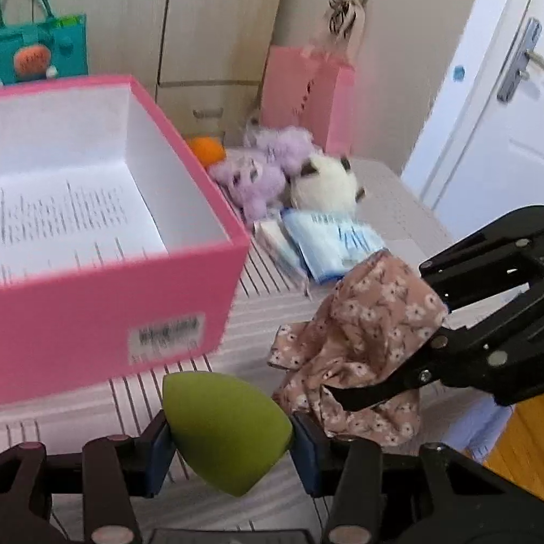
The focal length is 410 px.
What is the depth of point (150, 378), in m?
0.28
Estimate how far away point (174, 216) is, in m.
0.32
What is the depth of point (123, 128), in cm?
39.8
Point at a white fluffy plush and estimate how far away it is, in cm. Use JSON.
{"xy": [326, 185], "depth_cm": 38.6}
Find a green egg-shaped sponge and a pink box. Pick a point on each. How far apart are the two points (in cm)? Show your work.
Green egg-shaped sponge: at (230, 431), depth ≈ 13.3 cm
Pink box: at (62, 246), depth ≈ 33.6 cm
Gap in the image plane ≈ 18.3 cm
Depth gap = 33.6 − 13.3 = 20.3 cm
Straight-line distance = √(gap in the image plane² + depth gap²) = √(18.3² + 20.3²) = 27.3 cm
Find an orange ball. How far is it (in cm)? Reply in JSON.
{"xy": [210, 151], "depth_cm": 43.6}
